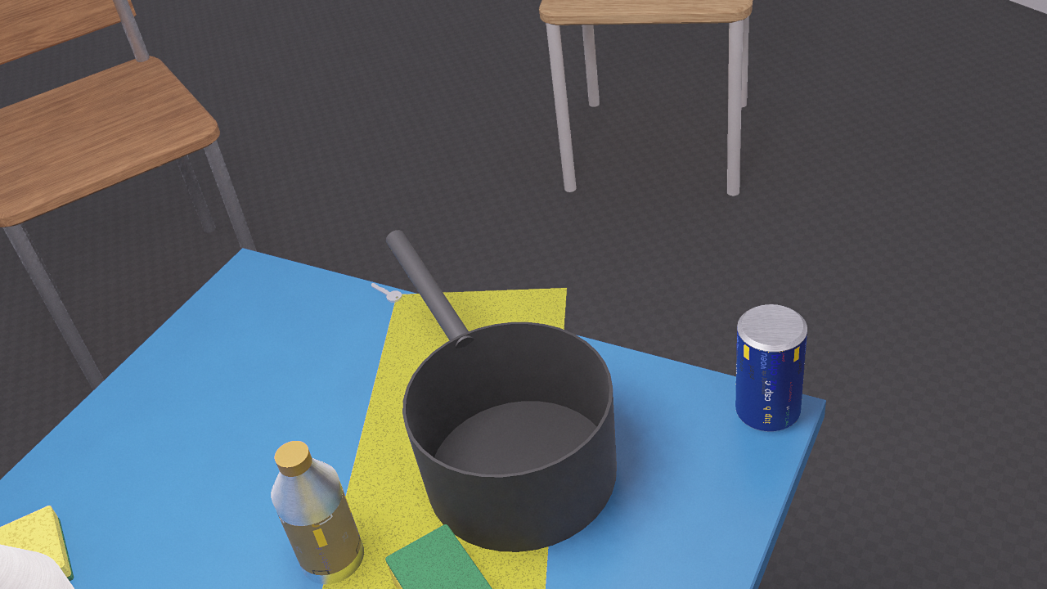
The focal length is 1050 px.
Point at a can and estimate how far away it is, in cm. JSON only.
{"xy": [770, 367], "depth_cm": 100.5}
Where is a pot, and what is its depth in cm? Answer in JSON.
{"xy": [509, 425], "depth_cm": 111.2}
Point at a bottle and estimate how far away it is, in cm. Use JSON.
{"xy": [316, 515], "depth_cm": 92.9}
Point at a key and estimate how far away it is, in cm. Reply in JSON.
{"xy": [390, 295], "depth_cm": 129.8}
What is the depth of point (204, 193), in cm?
266.7
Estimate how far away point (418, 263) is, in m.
1.13
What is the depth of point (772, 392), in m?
1.03
